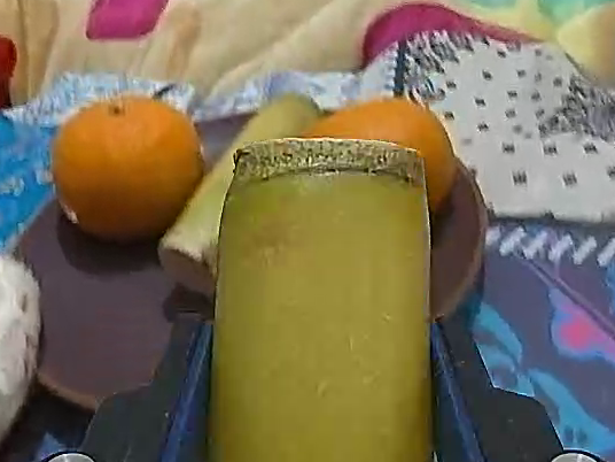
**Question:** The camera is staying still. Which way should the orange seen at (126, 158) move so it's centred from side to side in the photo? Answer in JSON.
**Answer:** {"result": "right"}

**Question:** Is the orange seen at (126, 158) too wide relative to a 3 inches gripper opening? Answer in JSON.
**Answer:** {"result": false}

